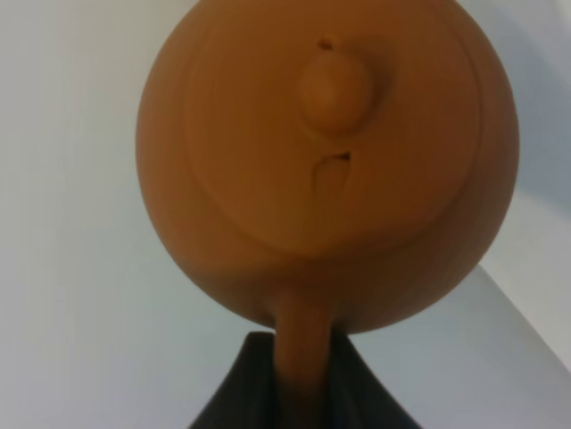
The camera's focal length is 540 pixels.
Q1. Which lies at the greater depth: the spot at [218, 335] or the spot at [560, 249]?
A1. Comparing the spot at [560, 249] and the spot at [218, 335], the more distant object is the spot at [218, 335].

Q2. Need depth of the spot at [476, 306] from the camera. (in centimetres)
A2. From the look of it, the spot at [476, 306] is 30.8 centimetres from the camera.

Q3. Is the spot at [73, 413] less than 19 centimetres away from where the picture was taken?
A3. No

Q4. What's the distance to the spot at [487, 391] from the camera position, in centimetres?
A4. The spot at [487, 391] has a depth from the camera of 31.8 centimetres.

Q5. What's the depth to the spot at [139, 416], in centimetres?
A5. The distance between the lens and the spot at [139, 416] is 35.7 centimetres.

